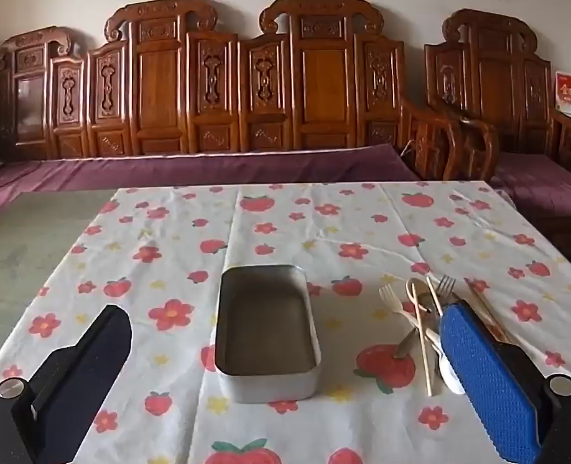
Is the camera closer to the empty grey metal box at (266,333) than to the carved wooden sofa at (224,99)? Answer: yep
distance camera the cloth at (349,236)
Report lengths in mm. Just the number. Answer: 745
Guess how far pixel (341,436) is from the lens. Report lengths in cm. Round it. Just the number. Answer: 38
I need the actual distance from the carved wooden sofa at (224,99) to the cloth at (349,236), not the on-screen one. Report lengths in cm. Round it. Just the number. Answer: 101
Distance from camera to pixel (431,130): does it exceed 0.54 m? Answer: yep
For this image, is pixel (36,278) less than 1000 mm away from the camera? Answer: yep
